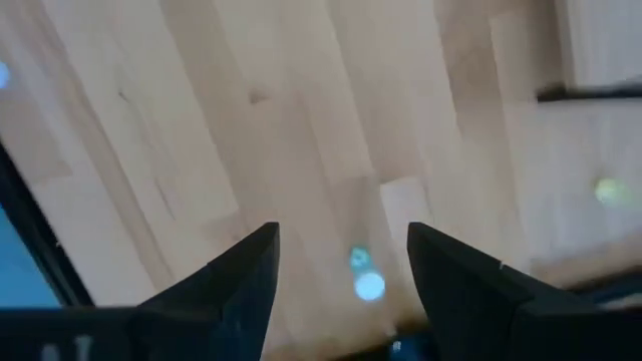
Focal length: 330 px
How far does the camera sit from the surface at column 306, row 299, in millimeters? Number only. 364
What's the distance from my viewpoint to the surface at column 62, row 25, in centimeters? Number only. 29.2
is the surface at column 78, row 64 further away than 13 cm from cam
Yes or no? yes
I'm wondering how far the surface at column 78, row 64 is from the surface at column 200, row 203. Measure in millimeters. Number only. 170
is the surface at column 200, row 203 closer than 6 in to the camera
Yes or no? no
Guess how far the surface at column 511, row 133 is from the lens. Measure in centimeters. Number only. 32.4
